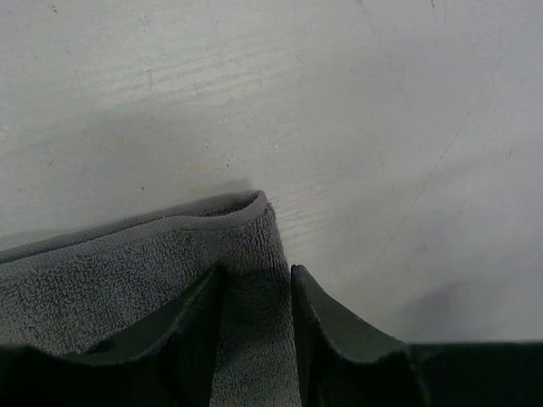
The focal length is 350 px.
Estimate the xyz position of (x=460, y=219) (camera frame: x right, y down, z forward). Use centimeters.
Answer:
(10.7, 0.9, 19.7)

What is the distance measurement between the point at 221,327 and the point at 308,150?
0.287 ft

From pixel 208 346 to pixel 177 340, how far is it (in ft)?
0.12

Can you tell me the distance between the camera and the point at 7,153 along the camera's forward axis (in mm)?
126

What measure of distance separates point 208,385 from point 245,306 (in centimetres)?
4.5

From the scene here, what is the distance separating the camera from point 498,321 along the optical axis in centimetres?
22.3

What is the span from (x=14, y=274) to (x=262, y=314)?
3.77 inches

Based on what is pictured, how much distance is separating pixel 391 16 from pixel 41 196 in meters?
0.17

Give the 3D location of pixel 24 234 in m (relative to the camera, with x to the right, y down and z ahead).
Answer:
(-0.093, 0.012, 0.132)

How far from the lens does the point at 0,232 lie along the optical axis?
130 mm

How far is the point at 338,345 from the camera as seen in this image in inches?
2.67

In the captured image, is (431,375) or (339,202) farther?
(339,202)

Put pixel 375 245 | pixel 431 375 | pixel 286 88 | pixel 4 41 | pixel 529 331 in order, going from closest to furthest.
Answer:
1. pixel 431 375
2. pixel 4 41
3. pixel 286 88
4. pixel 375 245
5. pixel 529 331

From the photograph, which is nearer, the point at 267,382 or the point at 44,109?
the point at 44,109

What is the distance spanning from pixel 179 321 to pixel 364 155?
0.391 ft

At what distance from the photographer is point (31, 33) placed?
122mm

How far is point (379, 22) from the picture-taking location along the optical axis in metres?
0.16

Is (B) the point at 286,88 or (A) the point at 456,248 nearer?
(B) the point at 286,88

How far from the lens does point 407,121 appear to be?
0.17 metres

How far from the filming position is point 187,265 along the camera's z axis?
14.3cm

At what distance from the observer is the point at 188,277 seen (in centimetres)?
14.5

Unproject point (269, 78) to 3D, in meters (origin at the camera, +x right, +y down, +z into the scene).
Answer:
(-0.001, -0.052, 0.149)

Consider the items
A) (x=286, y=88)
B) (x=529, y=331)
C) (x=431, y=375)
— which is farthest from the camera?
(x=529, y=331)
